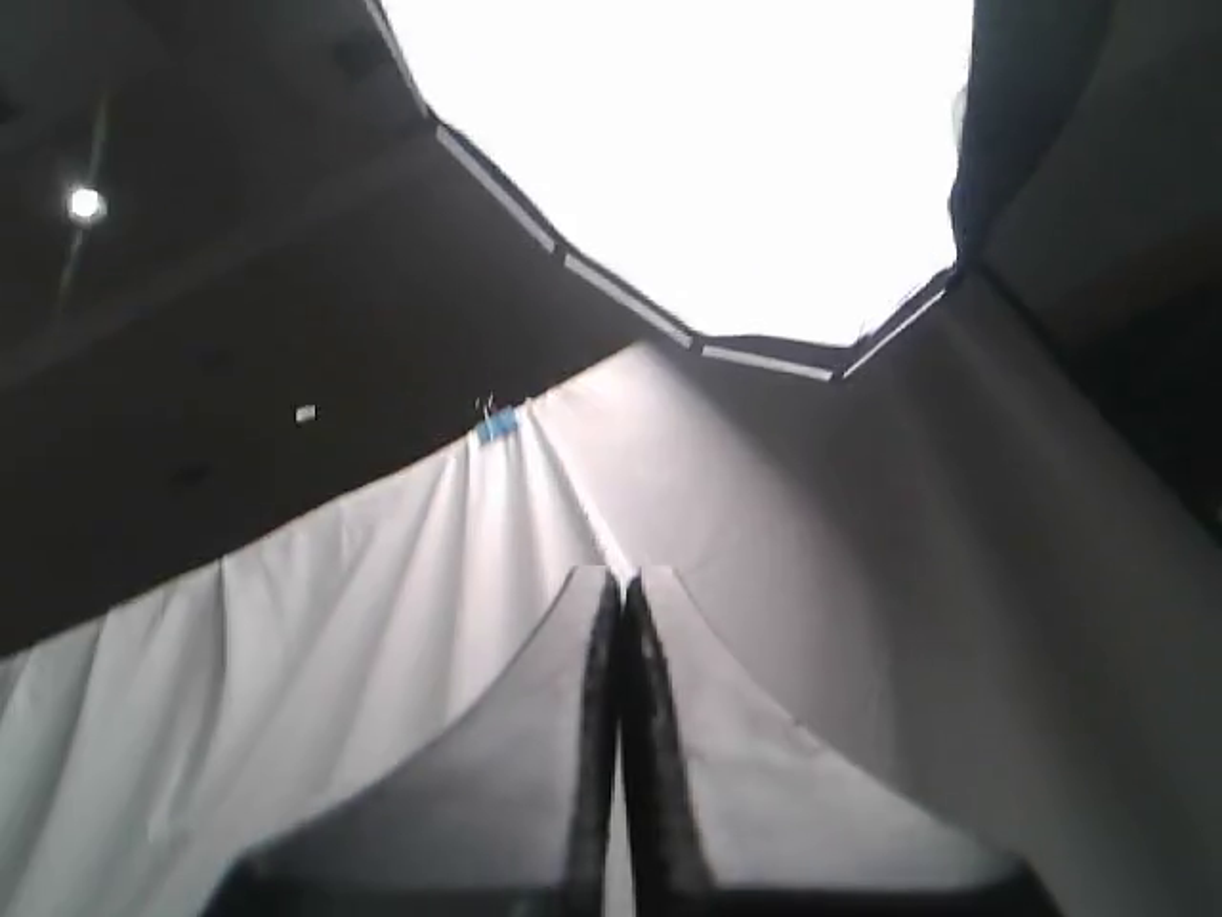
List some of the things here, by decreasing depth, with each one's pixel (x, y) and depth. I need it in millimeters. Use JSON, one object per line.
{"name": "ceiling light", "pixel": [86, 205], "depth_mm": 1776}
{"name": "white curtain", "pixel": [942, 560], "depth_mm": 915}
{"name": "white curtain", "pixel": [144, 746], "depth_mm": 786}
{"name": "ceiling light", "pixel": [781, 169], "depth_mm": 696}

